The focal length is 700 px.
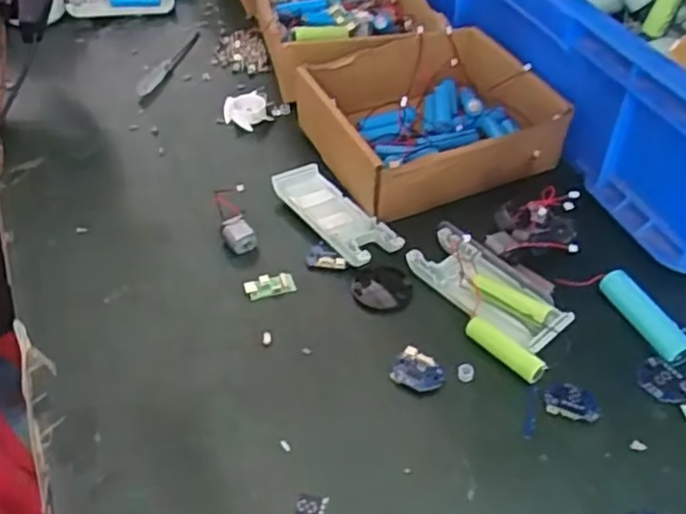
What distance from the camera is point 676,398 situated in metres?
0.392

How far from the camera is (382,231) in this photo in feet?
1.561

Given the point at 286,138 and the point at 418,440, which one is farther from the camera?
the point at 286,138

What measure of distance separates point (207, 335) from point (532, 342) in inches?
7.67

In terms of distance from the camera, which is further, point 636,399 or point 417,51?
point 417,51

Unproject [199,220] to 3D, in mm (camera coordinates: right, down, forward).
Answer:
(-102, -26, 498)

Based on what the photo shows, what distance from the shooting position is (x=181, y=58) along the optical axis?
2.123 ft

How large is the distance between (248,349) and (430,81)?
11.75 inches

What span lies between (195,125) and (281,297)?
0.204m

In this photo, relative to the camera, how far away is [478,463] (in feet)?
1.206

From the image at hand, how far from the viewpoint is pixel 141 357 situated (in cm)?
41.9

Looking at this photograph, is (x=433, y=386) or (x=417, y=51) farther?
(x=417, y=51)

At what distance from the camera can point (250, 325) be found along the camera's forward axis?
43.4 centimetres

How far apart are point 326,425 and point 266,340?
0.222 ft

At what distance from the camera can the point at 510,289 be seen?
17.16 inches

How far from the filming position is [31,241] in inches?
19.09

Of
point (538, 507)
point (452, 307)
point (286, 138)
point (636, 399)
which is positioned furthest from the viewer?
point (286, 138)

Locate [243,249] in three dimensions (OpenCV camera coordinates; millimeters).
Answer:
(-67, -5, 472)

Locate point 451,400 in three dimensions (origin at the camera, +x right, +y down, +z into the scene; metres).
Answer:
(0.061, 0.080, 0.395)

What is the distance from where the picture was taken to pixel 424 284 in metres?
0.452

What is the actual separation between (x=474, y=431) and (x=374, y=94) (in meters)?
0.306

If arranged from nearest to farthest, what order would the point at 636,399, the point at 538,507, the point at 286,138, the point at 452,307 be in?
the point at 538,507, the point at 636,399, the point at 452,307, the point at 286,138

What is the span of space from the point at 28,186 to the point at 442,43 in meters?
0.346
